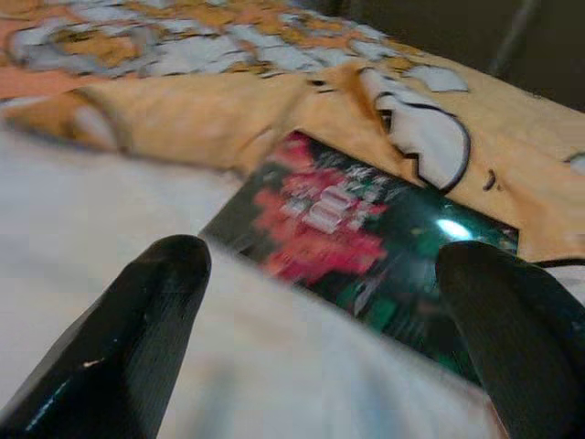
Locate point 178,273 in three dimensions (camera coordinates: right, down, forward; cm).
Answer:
(-2.5, 1.2, 7.9)

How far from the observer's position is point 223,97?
0.316m

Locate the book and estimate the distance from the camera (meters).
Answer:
(352, 215), 0.276 meters

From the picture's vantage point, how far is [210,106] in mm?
308

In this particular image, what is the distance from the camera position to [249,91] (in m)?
0.332

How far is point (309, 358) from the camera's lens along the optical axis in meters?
0.200

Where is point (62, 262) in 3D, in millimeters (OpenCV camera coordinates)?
(-139, 25, 219)

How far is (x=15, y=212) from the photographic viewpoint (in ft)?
0.791

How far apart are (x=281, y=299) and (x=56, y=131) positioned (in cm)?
22.8

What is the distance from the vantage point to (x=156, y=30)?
1.825 ft

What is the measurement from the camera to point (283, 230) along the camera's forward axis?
25.8 centimetres

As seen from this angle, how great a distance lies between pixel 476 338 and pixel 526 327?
20 mm

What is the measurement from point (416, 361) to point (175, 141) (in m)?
0.239

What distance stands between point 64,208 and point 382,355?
227 mm

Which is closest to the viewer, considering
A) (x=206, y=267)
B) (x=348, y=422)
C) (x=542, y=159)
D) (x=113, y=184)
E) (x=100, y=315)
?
(x=100, y=315)

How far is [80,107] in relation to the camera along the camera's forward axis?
287mm

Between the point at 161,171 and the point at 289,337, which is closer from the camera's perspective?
the point at 289,337
